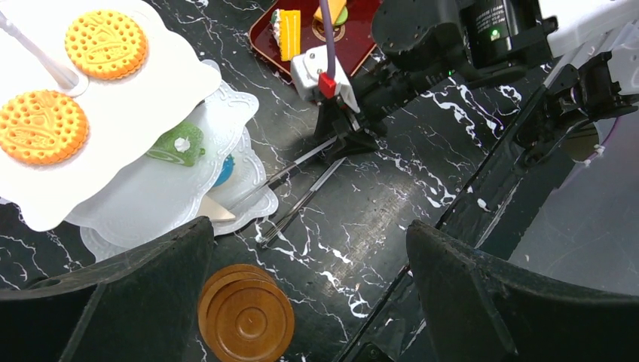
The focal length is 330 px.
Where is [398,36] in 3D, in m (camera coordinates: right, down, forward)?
(0.074, -0.128, 0.282)

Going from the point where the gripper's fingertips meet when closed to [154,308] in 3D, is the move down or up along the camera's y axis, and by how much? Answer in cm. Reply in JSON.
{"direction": "down", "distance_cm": 1.9}

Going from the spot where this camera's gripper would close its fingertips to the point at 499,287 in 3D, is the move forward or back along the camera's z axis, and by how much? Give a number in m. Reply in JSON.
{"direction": "back", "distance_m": 0.074}

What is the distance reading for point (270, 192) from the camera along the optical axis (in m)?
0.454

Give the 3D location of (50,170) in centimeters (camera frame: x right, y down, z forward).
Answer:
(-16.3, -0.9, 19.9)

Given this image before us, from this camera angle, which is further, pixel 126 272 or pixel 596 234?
pixel 596 234

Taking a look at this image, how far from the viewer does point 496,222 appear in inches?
20.50

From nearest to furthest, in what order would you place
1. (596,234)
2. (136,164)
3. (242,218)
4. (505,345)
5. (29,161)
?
(505,345)
(29,161)
(136,164)
(242,218)
(596,234)

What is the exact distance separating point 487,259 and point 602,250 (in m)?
0.633

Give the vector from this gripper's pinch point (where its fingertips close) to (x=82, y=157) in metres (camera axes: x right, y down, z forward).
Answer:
(-0.145, -0.034, 0.056)

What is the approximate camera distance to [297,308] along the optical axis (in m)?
0.454

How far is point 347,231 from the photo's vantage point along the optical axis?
0.484 m

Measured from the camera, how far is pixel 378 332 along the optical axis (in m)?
0.467

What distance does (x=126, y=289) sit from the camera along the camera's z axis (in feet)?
0.268

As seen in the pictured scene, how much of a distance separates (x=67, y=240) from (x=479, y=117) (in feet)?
2.132

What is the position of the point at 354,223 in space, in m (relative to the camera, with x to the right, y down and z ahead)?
(0.061, 0.059, 0.488)

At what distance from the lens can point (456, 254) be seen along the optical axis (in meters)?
0.098

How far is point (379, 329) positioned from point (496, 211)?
0.269 metres

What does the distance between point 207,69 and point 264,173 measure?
243 millimetres

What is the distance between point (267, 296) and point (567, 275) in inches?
19.10

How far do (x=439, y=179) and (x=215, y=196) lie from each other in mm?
347

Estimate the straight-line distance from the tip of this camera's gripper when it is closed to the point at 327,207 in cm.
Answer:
33.8

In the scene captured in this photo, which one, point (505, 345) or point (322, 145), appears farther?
point (322, 145)

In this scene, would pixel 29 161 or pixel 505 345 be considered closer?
pixel 505 345

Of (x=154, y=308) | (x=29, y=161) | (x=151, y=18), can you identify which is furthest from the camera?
(x=151, y=18)

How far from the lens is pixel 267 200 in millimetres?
454

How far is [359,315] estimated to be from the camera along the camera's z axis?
465mm
